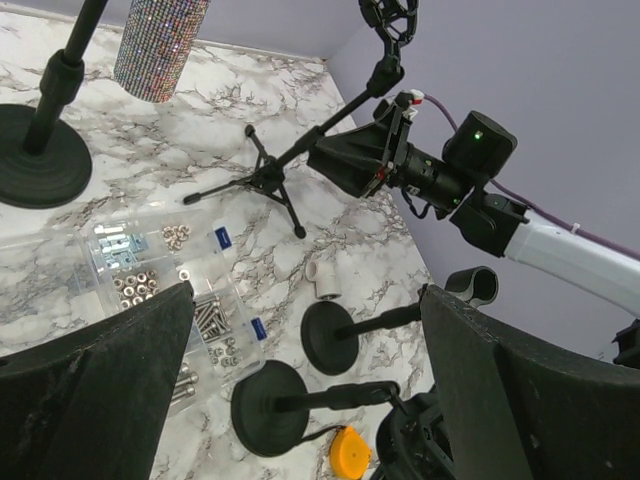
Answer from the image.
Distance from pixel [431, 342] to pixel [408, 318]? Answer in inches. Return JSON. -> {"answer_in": 14.4}
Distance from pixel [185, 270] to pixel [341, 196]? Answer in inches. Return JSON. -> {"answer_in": 14.8}
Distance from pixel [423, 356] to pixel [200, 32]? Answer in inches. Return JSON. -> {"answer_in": 27.2}
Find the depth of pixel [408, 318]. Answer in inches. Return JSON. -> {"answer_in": 19.1}
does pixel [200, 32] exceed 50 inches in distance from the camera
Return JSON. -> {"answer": false}
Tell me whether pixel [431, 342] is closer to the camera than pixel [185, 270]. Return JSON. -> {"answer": true}
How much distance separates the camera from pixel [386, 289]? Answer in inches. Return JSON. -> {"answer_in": 29.2}
